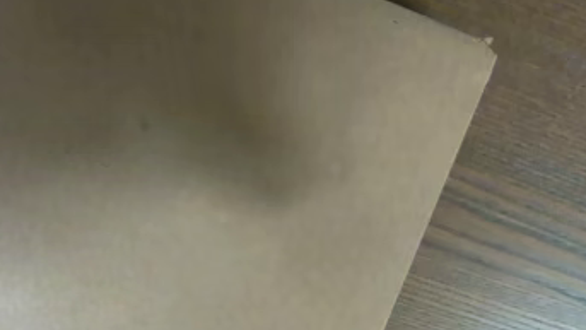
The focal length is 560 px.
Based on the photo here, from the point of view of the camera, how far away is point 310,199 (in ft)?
0.42

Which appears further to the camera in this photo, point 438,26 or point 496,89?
point 496,89

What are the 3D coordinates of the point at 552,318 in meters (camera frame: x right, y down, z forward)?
(0.113, 0.067, 0.226)

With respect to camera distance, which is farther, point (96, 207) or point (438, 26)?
point (96, 207)

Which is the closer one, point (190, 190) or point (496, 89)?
point (190, 190)

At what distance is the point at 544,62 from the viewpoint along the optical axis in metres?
0.21

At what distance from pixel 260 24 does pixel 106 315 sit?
83 mm

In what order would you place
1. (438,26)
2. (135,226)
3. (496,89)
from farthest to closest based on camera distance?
(496,89), (135,226), (438,26)

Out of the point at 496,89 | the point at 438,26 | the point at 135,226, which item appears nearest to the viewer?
the point at 438,26

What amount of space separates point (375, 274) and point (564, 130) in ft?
0.44

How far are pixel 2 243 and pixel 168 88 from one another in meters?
0.06

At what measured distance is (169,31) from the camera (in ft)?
0.43

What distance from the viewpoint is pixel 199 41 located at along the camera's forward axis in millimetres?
129

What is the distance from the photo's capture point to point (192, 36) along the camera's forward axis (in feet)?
0.43

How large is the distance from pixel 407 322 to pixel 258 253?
0.418 ft

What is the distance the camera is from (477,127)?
0.22 m

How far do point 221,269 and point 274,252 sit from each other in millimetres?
14

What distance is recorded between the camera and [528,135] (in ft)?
0.71

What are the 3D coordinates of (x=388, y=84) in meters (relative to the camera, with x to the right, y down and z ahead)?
(0.021, -0.018, 0.122)

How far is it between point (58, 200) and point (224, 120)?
49 mm

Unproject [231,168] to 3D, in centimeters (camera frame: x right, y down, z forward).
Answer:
(-1.4, 0.1, 13.1)

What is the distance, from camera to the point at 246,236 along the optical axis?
0.432ft

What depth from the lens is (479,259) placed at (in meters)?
0.23
